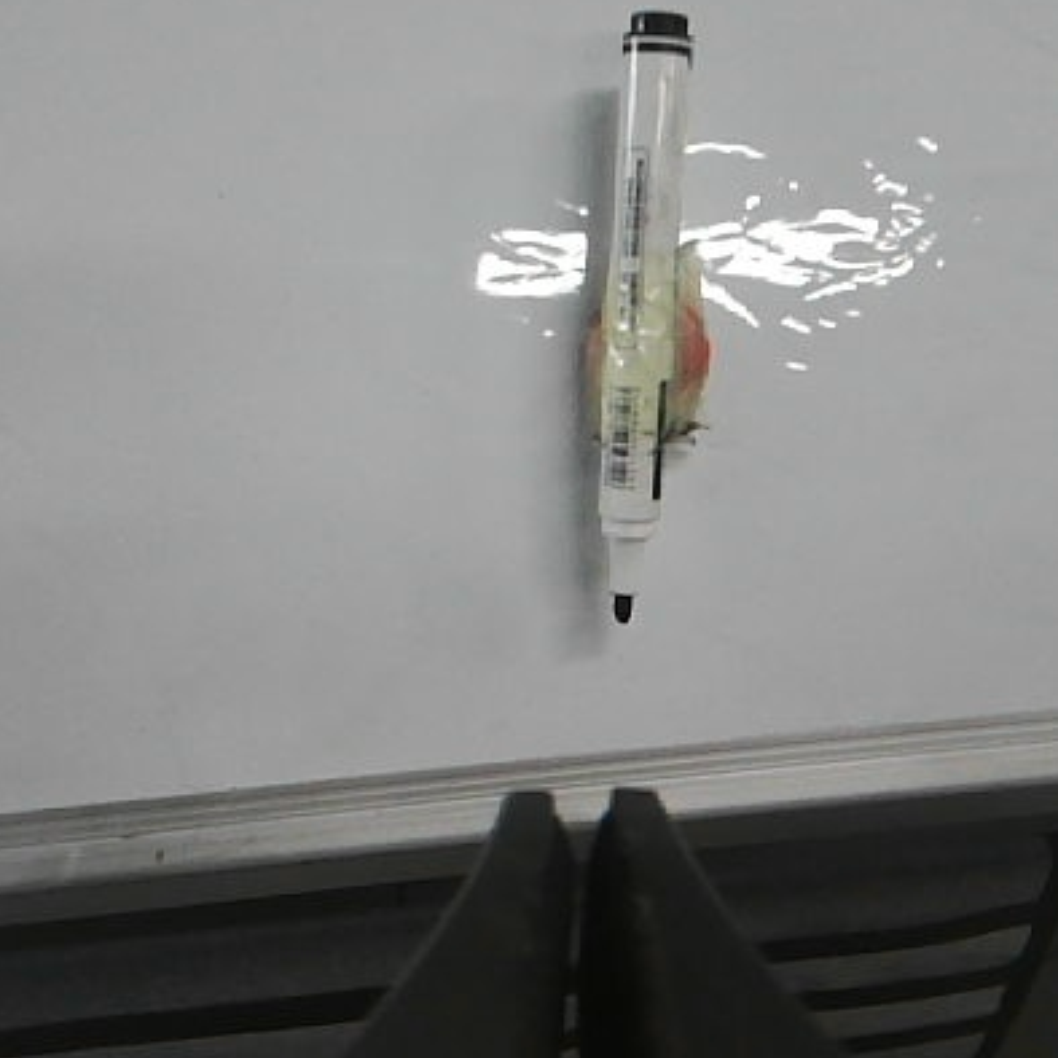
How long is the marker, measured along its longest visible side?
The estimate for the length of the marker is 0.136 m.
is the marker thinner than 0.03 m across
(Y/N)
Y
